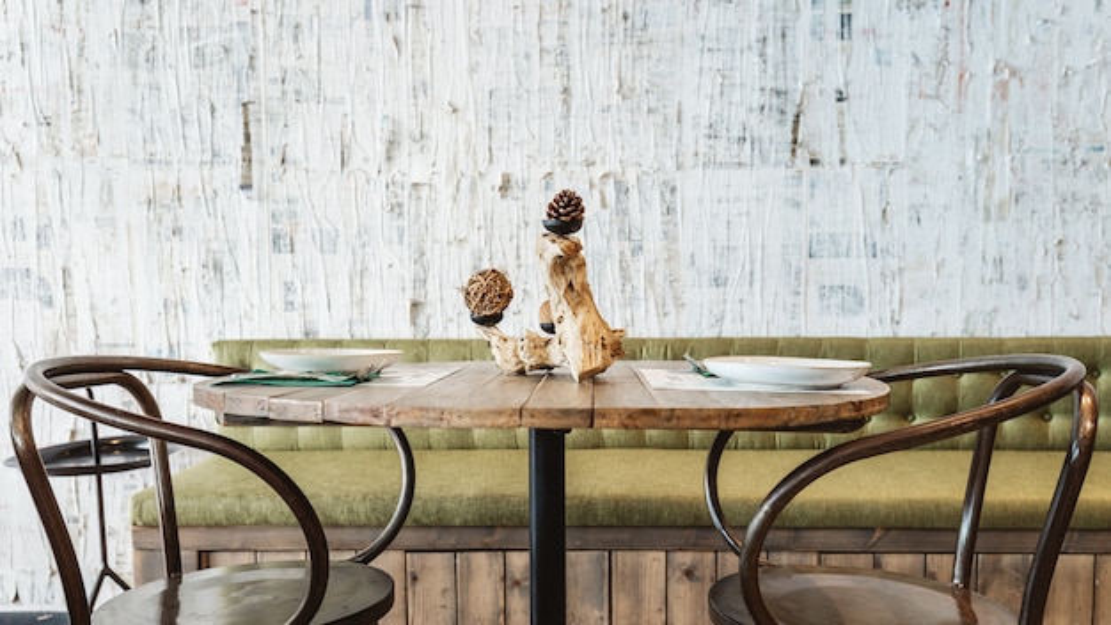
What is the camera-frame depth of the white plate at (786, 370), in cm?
113.4
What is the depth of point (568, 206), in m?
1.23
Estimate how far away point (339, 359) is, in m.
1.26
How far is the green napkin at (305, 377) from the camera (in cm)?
120.7
